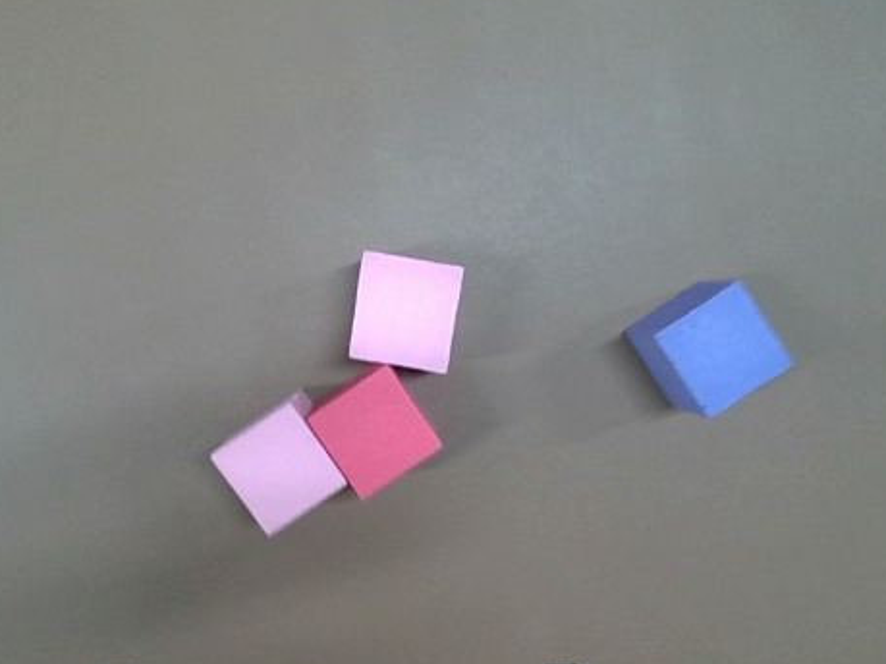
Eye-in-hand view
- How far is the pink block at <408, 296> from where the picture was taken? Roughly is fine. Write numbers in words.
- Four hundred thirty-one millimetres.
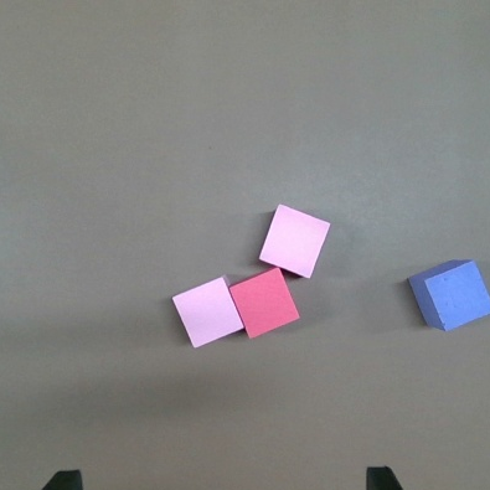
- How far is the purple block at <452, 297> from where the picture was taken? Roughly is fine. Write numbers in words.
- Five hundred fourteen millimetres.
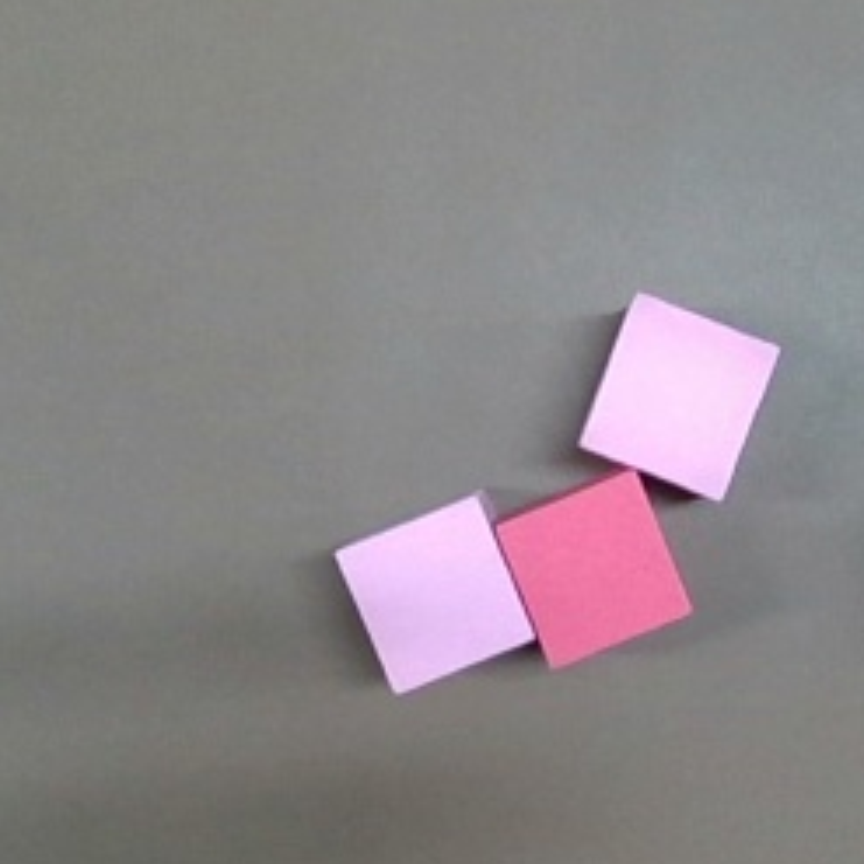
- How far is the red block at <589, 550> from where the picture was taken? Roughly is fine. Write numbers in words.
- Five hundred seventeen millimetres.
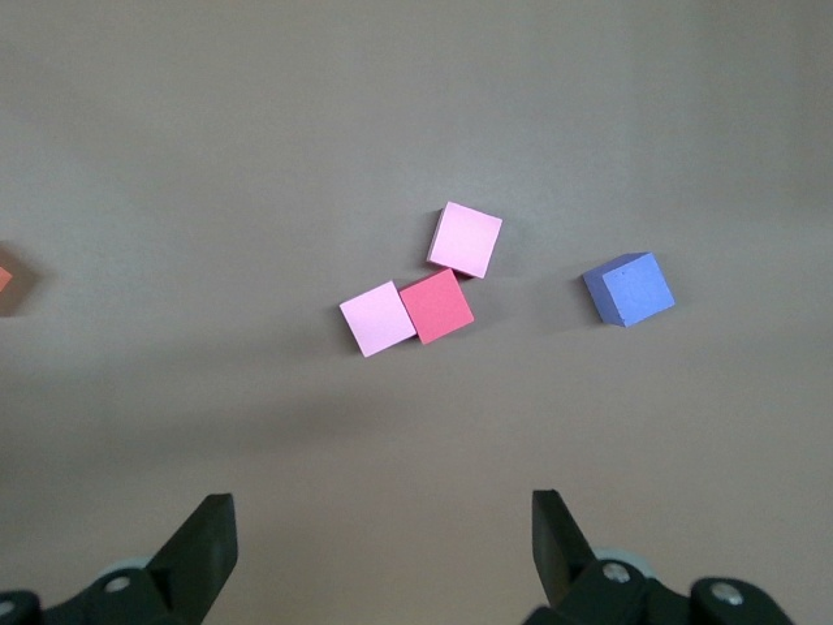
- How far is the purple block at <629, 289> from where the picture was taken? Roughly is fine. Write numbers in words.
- Five hundred eighteen millimetres.
